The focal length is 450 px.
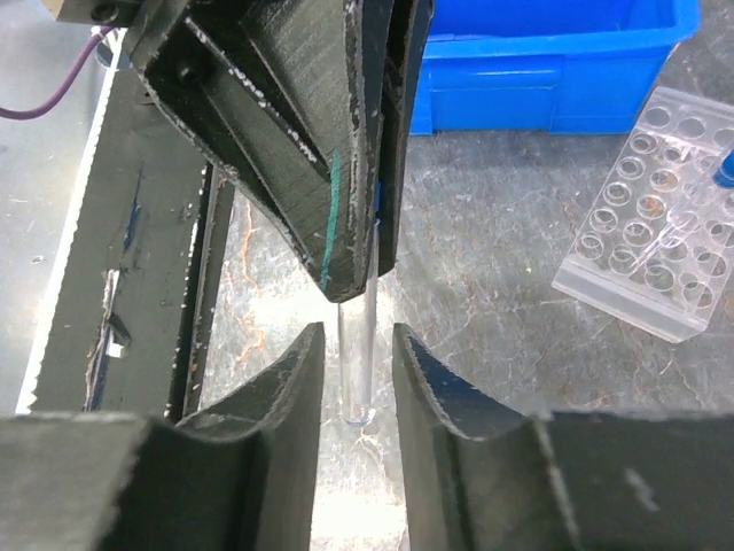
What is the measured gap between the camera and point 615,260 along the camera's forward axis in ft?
0.807

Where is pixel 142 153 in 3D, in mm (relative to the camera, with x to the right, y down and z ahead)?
(-195, -108, 390)

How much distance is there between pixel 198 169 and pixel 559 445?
1.265 feet

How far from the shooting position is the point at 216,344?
1.040ft

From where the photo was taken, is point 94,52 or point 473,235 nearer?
point 473,235

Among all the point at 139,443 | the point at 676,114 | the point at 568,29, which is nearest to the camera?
the point at 139,443

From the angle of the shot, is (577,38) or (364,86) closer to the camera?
(364,86)

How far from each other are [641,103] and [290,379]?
11.41 inches

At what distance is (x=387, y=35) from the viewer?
0.101m

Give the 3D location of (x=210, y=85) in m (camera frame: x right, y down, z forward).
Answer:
(-0.042, -0.052, 0.121)

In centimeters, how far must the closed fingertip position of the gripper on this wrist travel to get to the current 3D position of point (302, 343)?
2.8

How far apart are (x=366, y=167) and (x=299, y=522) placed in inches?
3.18

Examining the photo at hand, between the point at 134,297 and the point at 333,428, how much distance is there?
18.6 centimetres

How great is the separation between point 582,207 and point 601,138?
0.054m

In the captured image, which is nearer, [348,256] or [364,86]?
[364,86]

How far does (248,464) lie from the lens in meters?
0.051

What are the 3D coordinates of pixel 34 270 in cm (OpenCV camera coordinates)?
(-27.8, -0.5, 37.4)

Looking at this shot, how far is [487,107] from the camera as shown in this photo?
11.67 inches

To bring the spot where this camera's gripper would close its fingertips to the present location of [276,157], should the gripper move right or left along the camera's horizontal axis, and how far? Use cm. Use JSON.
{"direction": "left", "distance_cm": 2.2}

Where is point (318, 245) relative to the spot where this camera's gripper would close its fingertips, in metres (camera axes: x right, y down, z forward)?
(-0.011, -0.030, -0.023)

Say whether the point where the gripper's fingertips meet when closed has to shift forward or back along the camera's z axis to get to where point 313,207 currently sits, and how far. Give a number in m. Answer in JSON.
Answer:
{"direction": "back", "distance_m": 0.027}

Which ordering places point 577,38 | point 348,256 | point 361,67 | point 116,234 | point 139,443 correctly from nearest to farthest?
1. point 139,443
2. point 361,67
3. point 348,256
4. point 577,38
5. point 116,234

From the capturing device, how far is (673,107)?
0.265 m

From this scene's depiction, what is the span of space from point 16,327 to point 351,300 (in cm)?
35.8

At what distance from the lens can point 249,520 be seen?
0.197ft

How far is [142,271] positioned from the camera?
34.8cm

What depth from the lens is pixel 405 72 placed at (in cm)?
11.5
